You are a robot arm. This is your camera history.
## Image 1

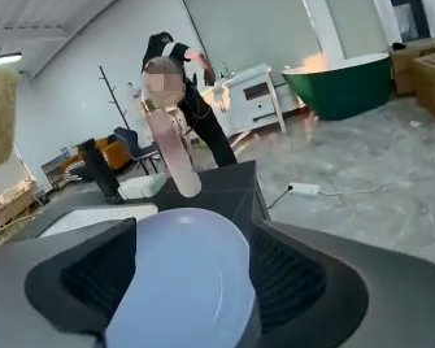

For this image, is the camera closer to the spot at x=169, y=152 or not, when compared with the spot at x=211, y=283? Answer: Nope.
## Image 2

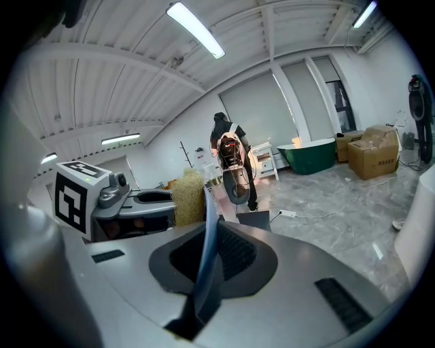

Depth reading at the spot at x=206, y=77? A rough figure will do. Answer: Approx. 2.0 m.
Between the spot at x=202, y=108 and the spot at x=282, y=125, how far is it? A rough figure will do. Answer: Approx. 2.3 m.
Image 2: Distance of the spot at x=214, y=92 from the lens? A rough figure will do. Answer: Approx. 2.5 m.
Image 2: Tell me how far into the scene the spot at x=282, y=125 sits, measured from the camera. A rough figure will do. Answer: Approx. 2.2 m.
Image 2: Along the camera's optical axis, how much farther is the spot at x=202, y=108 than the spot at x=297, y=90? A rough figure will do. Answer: Approx. 1.1 m.
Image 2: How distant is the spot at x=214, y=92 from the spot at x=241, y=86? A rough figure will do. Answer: Approx. 0.8 m.
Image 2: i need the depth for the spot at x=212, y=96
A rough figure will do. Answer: Approx. 2.6 m.
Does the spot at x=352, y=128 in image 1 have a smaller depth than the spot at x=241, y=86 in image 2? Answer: Yep.
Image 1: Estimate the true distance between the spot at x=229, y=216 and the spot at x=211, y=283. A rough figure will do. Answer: Approx. 0.1 m.
